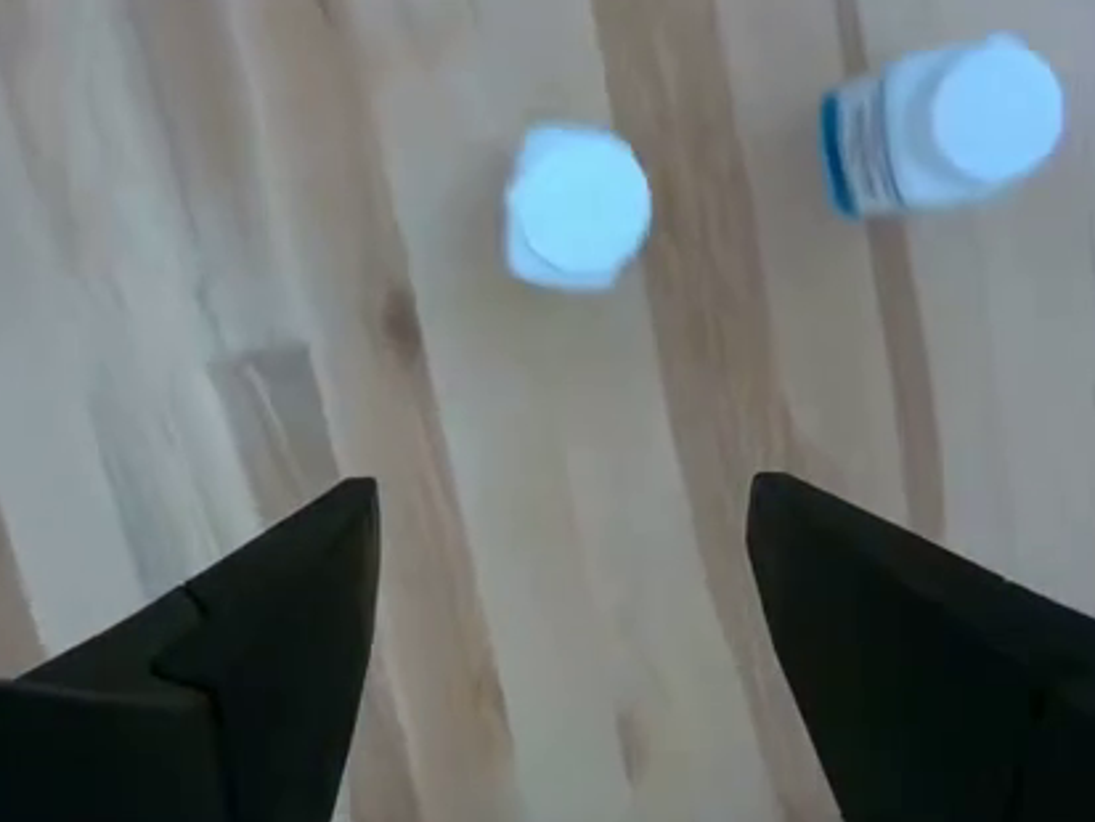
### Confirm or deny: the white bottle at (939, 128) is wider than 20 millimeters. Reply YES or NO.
YES.

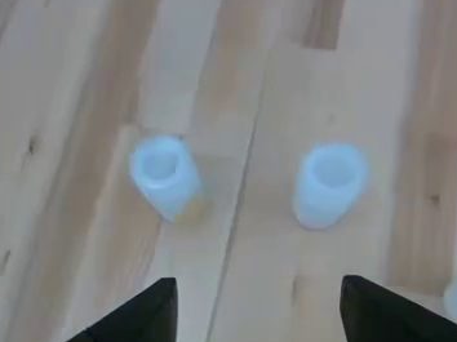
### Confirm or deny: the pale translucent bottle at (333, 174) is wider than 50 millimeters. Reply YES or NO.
NO.

